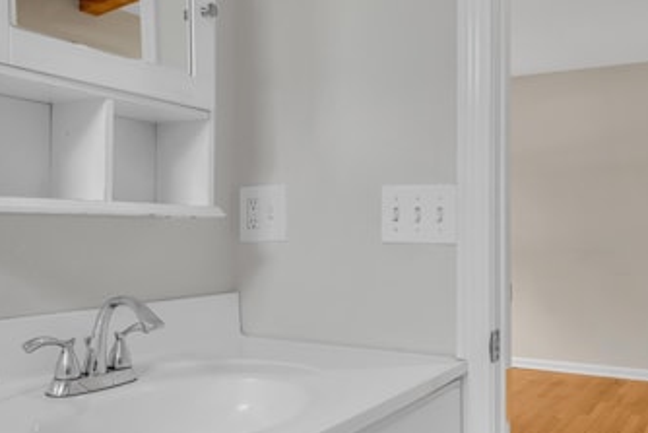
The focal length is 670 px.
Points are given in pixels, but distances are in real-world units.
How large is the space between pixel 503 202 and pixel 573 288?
4132 mm

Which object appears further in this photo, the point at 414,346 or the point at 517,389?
the point at 517,389

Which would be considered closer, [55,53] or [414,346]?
[55,53]

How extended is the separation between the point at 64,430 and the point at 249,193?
675mm

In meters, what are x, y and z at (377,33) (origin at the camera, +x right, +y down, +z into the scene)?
(0.11, -0.35, 1.30)

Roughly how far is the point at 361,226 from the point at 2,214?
2.05 ft

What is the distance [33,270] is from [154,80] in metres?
0.37

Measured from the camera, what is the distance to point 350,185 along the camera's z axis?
133 cm

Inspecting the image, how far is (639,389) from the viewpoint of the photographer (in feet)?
14.7

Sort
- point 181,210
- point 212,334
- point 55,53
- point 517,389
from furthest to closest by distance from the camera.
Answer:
point 517,389 > point 212,334 > point 181,210 > point 55,53

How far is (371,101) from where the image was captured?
1.30m

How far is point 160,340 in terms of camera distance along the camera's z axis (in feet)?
4.23

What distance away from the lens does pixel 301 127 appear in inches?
54.6

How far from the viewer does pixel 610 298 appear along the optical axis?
191 inches

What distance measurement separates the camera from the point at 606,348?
4.86m

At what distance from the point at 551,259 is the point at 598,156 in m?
0.85

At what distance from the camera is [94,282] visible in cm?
122

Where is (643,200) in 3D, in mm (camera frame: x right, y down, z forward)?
(2311, -112, 4749)

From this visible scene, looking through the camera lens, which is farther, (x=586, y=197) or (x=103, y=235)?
(x=586, y=197)

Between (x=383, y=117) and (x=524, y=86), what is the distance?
4314mm

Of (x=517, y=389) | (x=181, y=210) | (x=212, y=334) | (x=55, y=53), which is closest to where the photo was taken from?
(x=55, y=53)

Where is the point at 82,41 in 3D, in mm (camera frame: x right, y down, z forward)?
(-376, -273, 1067)

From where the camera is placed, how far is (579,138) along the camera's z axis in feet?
16.4
